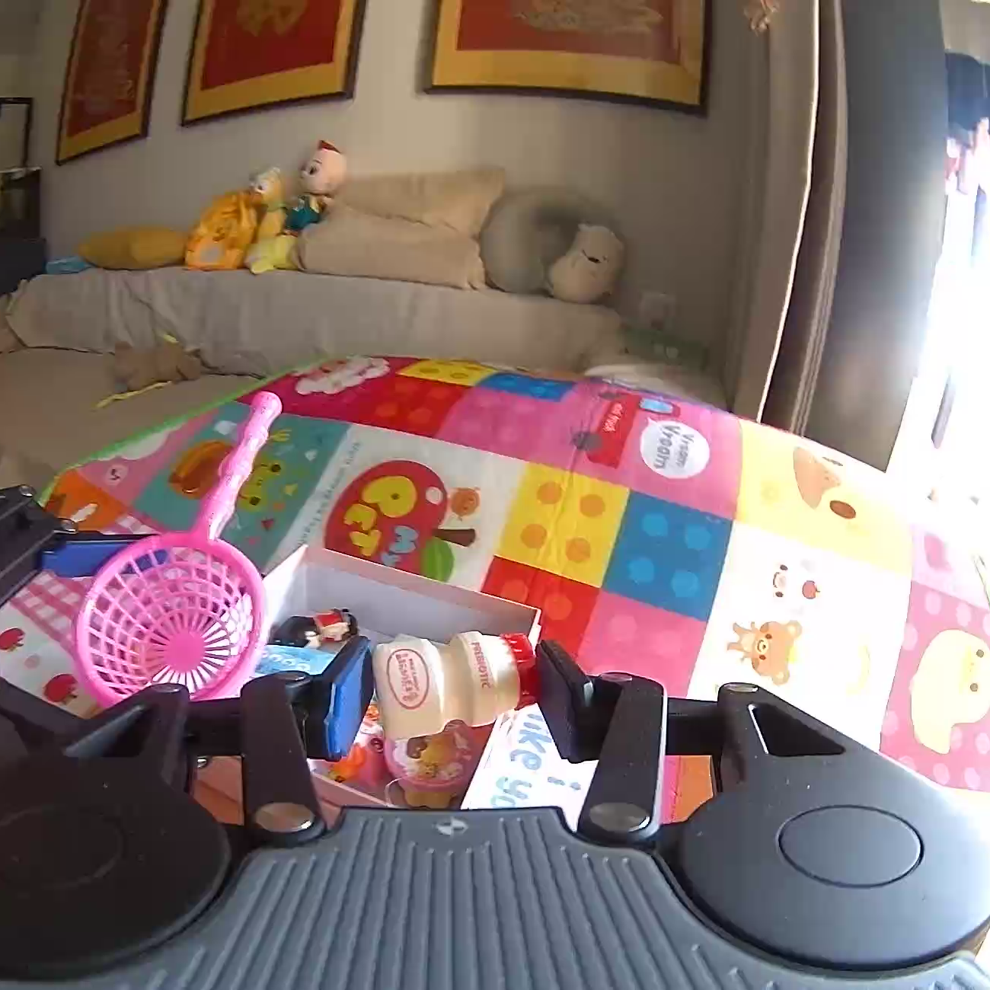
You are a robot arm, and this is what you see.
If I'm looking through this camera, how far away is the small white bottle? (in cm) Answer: 12.0 cm
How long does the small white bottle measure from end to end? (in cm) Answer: 3.6 cm
